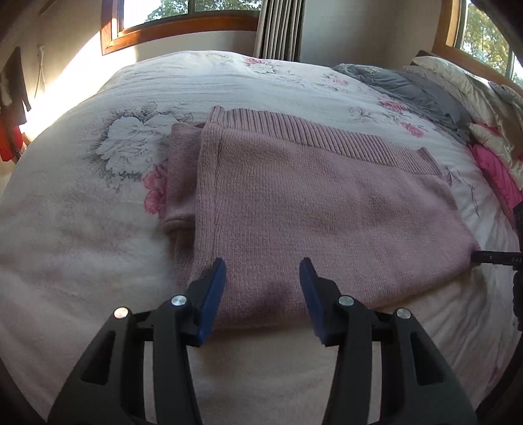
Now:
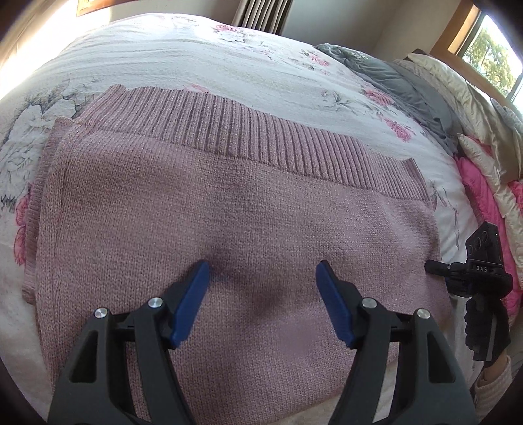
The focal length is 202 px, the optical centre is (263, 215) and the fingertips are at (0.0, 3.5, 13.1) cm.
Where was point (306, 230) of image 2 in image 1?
[359, 185]
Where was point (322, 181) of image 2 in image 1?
[362, 161]
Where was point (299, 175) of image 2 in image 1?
[348, 157]
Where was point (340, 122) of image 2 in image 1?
[366, 130]
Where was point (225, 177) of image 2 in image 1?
[310, 156]
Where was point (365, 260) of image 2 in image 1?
[398, 205]
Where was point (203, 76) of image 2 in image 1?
[267, 104]
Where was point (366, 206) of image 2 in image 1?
[392, 176]
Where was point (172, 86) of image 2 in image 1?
[254, 108]
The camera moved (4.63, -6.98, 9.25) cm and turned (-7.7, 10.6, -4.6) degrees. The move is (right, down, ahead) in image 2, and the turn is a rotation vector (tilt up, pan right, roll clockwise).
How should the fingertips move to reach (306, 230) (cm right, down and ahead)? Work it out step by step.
Match in image 1: (359, 185)
Lens distortion: small
Without the rotation = (359, 185) rotated by (7.7, -10.6, 4.6) degrees = (321, 166)
Parallax in y = 166 − 230 = -64 px
Pixels from centre = 166 − 215 = -49 px
Depth = (focal length × move down − pixels from centre × move ahead) ÷ parallax = (202 × (-6.98) − (-49) × 9.25) ÷ (-64) = (-1409.96 − (-453.25)) ÷ (-64) = -956.71 ÷ (-64) = 14.9 cm
Right of the camera = (x − centre x) × depth ÷ focal length = (306 − 263) × 14.9 ÷ 202 = 3.2 cm
Down from the camera = (y − centre y) × depth ÷ focal length = (230 − 215) × 14.9 ÷ 202 = 1.1 cm
From the fingertips = (right, down, depth) − fingertips = (3.2, 1.1, 14.9) − (0.0, 3.5, 13.1) = (3.2, -2.4, 1.8) cm
Is that point where the fingertips would close? no
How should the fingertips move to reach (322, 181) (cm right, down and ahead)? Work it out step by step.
Match in image 1: (362, 161)
Lens distortion: too large to triangulate
Estimated depth ≈ 16.8 cm
Right of the camera ≈ 5.1 cm
Down from the camera ≈ -2.9 cm
From the fingertips = (right, down, depth) − fingertips = (5.1, -2.9, 16.8) − (0.0, 3.5, 13.1) = (5.1, -6.4, 3.7) cm
Is that point where the fingertips would close? no
